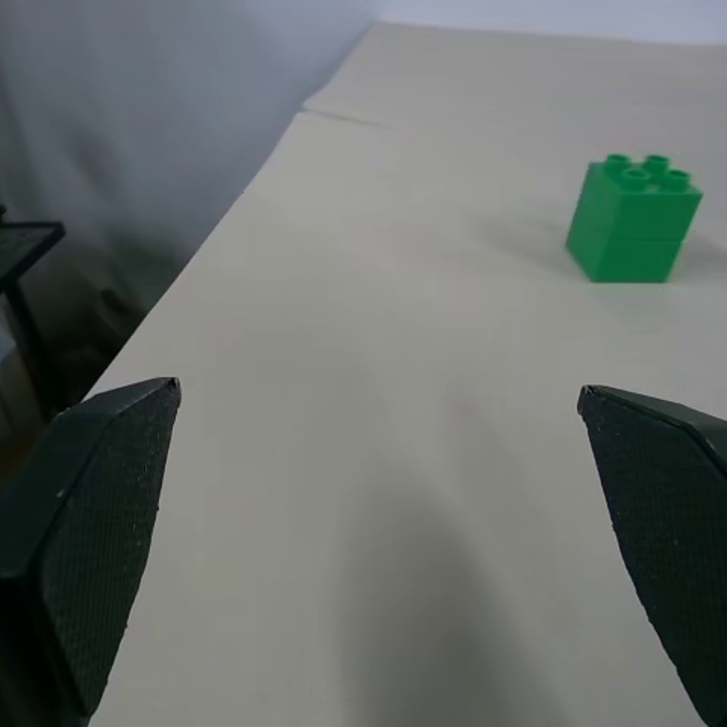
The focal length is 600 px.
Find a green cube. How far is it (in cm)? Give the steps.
Position in the image: (633, 223)
Endpoints: (611, 282), (654, 154)
Apparent span = √((654 - 611)² + (282 - 154)²) = 135 px
Actual span ≈ 5.3 cm
Distance = focal length × actual span / apparent span = 600 × 5.3 / 135 = 23.6 cm
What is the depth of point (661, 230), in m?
0.23
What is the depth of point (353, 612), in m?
0.13
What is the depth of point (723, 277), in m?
0.24
